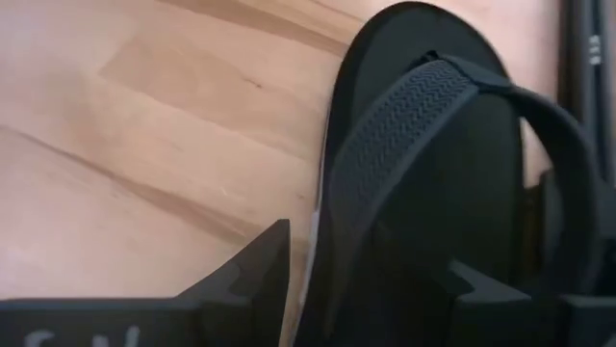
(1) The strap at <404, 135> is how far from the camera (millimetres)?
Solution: approximately 108 millimetres
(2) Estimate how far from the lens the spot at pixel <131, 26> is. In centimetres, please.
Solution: approximately 19.0 centimetres
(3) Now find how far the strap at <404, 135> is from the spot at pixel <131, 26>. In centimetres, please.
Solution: approximately 18.2 centimetres
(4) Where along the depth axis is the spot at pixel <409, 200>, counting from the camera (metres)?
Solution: approximately 0.148 metres
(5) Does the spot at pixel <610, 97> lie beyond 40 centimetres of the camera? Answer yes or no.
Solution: no
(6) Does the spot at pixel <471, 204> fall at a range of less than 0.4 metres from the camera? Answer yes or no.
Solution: yes
